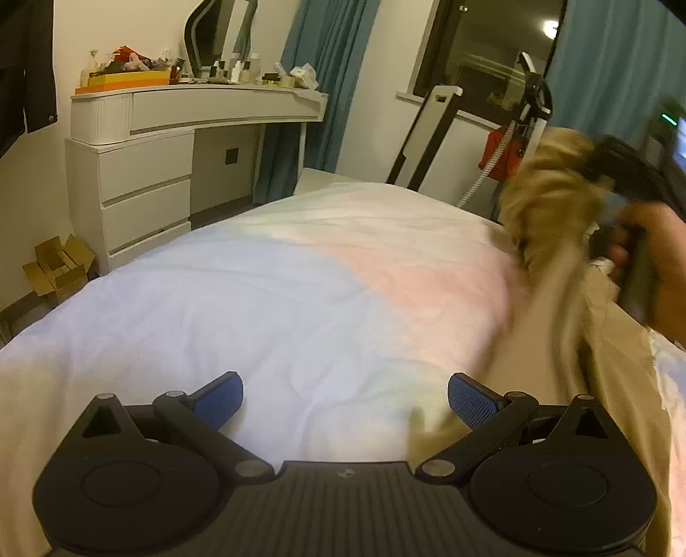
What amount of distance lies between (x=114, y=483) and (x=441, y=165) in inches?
66.77

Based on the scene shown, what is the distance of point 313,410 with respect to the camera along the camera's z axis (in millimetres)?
204

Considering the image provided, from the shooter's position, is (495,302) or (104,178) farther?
(104,178)

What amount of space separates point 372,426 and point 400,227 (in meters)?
0.301

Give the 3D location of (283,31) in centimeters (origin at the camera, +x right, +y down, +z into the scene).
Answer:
(-38.2, -152.6, 132.5)

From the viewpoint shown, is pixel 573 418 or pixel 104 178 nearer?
pixel 573 418

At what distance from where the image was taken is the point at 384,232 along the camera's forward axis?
41.5cm

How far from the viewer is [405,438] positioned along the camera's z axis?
19.6cm

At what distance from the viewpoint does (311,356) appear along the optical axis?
238mm

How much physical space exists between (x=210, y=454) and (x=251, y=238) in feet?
0.986

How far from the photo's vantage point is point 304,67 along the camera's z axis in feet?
4.355

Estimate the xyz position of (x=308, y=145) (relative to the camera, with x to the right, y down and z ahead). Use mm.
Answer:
(-238, -870, 1665)

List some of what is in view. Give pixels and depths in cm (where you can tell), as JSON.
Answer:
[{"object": "folded treadmill", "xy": [429, 133], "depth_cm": 101.4}, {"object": "tan garment", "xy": [570, 308]}, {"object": "bed", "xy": [266, 291], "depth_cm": 27.9}, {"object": "cardboard box", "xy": [58, 268]}, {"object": "white dresser", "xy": [142, 171], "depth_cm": 77.8}]

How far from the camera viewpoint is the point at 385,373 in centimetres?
24.2

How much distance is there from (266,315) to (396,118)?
162.4cm

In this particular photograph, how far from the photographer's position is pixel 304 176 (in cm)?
129.1

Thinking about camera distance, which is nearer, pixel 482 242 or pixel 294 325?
pixel 294 325

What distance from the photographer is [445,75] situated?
4.504 ft
